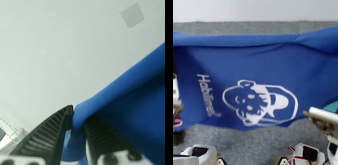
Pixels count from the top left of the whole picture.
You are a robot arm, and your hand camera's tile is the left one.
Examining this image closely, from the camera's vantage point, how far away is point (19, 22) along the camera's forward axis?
56.1 cm

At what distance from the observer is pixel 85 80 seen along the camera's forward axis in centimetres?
60.0

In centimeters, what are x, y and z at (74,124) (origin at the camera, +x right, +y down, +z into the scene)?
(-0.7, 3.3, 12.4)

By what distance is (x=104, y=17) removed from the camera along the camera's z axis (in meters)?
0.540

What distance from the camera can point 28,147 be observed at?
8.5 centimetres

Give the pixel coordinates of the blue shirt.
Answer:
(145, 103)

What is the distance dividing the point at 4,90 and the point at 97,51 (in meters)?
0.409

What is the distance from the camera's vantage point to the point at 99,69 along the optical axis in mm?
584

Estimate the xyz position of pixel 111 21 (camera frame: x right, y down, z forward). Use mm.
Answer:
(102, -214, 542)

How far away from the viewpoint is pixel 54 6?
539 mm

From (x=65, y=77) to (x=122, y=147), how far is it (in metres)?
0.528

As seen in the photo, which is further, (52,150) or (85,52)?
(85,52)

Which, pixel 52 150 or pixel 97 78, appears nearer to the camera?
pixel 52 150

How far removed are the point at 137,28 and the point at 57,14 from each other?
28.1 cm

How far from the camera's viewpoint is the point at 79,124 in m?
0.122

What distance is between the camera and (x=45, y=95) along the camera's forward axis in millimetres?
627

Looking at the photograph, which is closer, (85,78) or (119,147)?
(119,147)

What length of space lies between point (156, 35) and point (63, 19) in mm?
332
